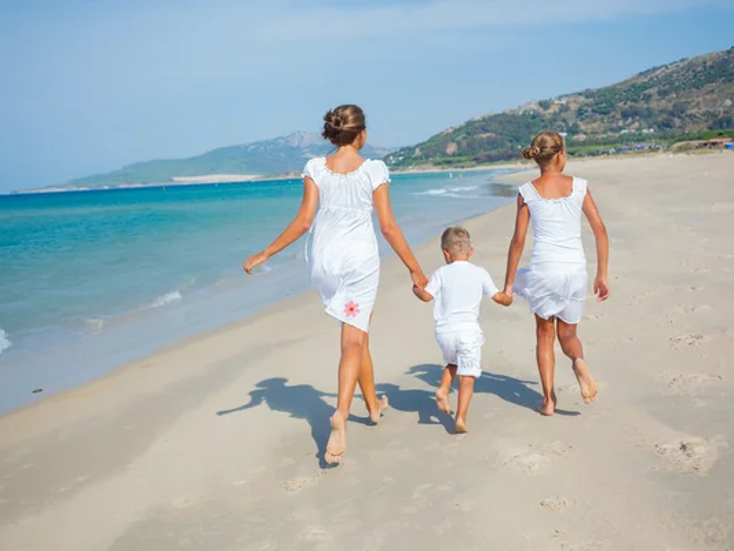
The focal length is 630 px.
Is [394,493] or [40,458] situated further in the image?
[40,458]

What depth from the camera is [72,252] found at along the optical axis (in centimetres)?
1957

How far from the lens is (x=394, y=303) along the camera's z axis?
316 inches

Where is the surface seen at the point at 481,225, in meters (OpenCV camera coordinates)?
(3.16, -1.39, 17.44)

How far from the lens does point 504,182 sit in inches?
2082

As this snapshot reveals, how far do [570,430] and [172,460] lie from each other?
98.5 inches

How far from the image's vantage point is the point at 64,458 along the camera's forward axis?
171 inches

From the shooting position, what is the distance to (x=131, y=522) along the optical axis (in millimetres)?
3351

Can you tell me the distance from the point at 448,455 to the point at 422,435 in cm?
37

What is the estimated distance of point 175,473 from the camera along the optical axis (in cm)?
388

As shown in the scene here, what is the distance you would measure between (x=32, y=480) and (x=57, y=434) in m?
0.79

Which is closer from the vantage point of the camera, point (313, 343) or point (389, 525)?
point (389, 525)

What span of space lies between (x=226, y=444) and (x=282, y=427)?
409 millimetres

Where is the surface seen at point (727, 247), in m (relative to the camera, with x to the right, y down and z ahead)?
(5.11, -0.40, 8.85)

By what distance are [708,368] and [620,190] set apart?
21.5 metres

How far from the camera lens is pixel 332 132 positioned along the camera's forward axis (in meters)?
3.85

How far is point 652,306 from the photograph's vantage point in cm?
636

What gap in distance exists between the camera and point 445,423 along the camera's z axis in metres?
4.24

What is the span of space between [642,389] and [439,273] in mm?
1663

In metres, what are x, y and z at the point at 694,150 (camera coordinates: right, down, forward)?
(37.46, -14.24, 71.50)

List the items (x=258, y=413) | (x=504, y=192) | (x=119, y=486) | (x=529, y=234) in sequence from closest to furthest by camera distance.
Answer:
1. (x=119, y=486)
2. (x=258, y=413)
3. (x=529, y=234)
4. (x=504, y=192)

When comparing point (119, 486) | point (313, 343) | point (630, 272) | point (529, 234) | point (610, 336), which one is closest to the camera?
point (119, 486)

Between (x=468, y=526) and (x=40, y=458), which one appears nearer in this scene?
(x=468, y=526)
